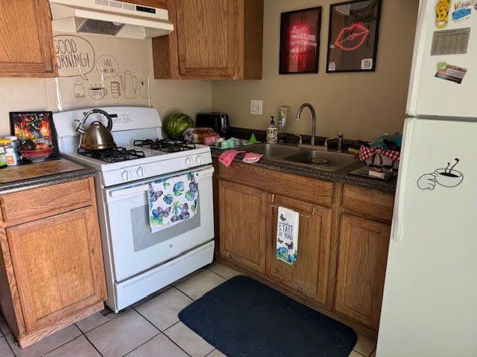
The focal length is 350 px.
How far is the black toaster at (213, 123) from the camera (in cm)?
289.1
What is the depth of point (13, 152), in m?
1.99
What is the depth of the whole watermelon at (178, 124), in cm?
275.0
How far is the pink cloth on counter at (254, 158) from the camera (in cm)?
211.5
